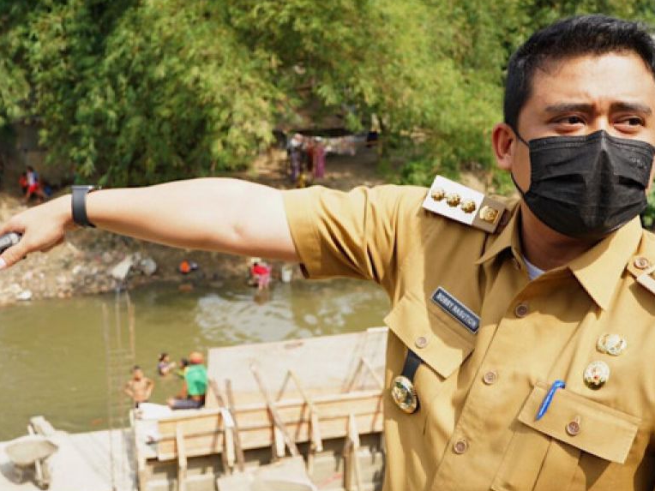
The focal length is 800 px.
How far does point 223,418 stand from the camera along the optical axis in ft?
25.7

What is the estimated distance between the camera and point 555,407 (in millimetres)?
1452

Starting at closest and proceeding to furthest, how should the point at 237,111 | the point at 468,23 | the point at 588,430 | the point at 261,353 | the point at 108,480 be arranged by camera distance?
the point at 588,430 → the point at 108,480 → the point at 261,353 → the point at 237,111 → the point at 468,23

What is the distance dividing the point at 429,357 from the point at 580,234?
371 millimetres

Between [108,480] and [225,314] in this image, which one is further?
[225,314]

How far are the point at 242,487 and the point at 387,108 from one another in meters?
10.3

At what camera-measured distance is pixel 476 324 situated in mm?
1591

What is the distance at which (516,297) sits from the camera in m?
1.54

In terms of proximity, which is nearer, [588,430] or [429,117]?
[588,430]

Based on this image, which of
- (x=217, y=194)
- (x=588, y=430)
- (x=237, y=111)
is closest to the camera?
(x=588, y=430)

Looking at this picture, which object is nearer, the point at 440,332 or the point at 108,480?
the point at 440,332

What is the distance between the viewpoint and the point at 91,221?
5.74ft

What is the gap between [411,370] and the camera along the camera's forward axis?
1617 mm

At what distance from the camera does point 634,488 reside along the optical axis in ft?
4.74

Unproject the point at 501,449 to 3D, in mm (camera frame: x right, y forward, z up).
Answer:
(316, 1475, -373)

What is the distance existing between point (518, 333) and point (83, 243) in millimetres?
16881

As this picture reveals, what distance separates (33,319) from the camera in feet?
49.3

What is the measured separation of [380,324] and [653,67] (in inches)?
550

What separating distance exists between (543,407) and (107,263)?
645 inches

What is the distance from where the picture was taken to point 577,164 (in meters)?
1.49

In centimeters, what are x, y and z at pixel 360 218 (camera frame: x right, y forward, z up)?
(7, 173, 6)

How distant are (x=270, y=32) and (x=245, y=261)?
4956 mm

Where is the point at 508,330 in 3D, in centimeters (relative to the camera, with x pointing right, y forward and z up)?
(34, 153, -16)
